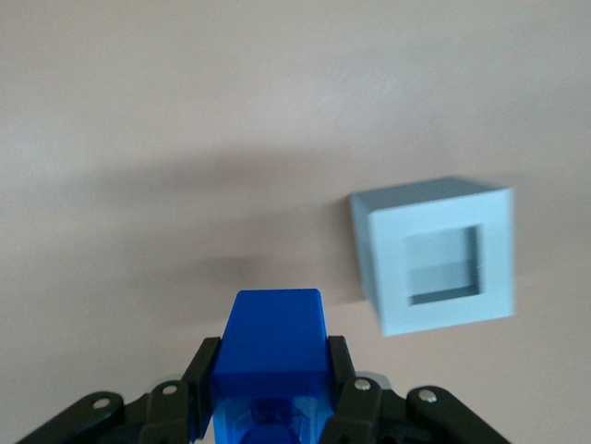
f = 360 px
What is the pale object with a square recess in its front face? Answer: It is a light blue cube-shaped block.
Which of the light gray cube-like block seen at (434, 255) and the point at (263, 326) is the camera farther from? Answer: light gray cube-like block seen at (434, 255)
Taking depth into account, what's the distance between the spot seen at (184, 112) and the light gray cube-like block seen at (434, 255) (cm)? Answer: 22.2
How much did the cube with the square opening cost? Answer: Can't tell from the photo.
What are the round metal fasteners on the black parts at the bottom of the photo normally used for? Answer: They are normally used to hold parts together.
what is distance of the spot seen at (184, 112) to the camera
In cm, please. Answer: 28.8
